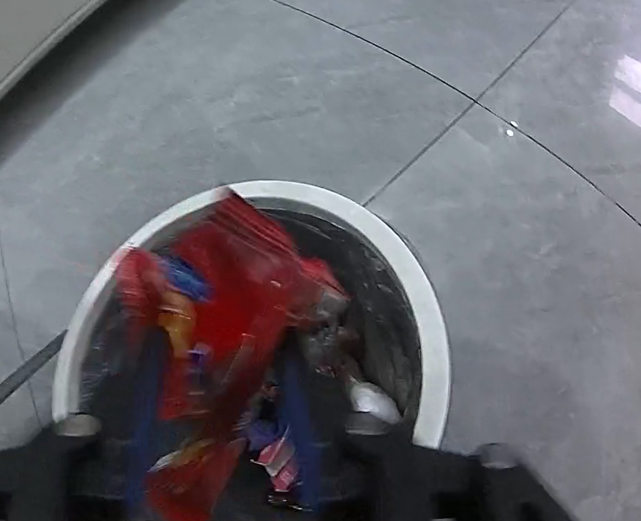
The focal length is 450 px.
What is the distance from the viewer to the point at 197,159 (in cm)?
70.5

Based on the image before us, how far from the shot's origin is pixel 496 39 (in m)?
0.625

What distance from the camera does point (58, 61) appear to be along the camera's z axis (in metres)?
1.055

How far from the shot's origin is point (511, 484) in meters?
0.073

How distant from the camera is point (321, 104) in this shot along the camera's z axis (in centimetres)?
67.5

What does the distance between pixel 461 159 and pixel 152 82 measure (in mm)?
653

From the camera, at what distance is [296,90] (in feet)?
2.305

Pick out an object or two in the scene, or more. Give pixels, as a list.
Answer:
- red snack bag (212, 346)

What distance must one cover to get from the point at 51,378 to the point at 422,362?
618mm

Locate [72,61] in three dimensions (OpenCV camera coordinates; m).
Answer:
(-0.671, -0.560, 1.026)

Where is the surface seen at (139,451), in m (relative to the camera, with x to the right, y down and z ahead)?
(-0.034, 0.039, 0.079)

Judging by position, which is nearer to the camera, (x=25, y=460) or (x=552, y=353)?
(x=25, y=460)

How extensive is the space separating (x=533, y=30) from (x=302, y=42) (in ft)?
1.362

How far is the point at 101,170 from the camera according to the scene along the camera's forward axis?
778mm

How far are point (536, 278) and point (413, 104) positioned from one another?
30.5 cm

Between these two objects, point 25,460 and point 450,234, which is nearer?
point 25,460

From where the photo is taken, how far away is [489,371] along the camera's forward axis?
0.447m

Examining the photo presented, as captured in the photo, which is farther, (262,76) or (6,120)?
(6,120)
